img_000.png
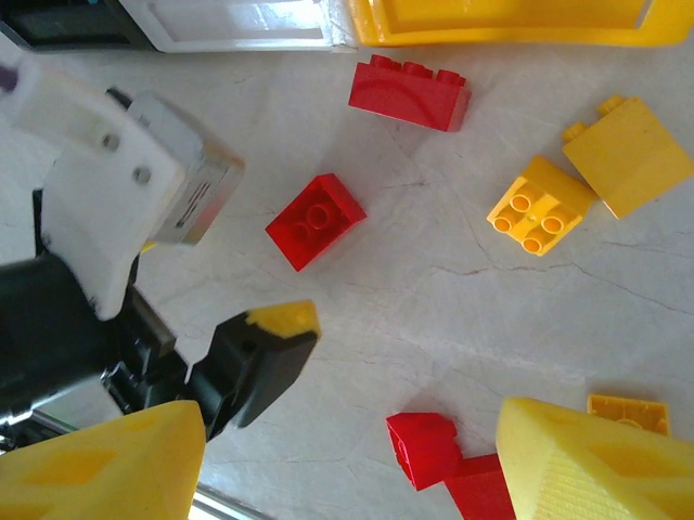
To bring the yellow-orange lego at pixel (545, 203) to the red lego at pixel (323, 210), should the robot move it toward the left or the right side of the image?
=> left
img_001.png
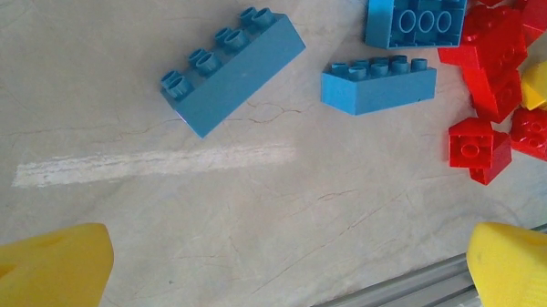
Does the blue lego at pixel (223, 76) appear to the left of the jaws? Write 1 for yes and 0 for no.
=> 1
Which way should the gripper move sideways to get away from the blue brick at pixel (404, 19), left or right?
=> left
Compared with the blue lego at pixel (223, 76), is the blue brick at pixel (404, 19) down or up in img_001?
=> up
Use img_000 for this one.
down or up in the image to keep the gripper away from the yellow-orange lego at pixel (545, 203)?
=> down
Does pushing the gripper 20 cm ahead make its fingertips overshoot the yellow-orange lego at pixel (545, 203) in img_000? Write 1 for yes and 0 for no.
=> 1
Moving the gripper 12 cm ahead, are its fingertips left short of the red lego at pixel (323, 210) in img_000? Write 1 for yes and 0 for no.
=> 1
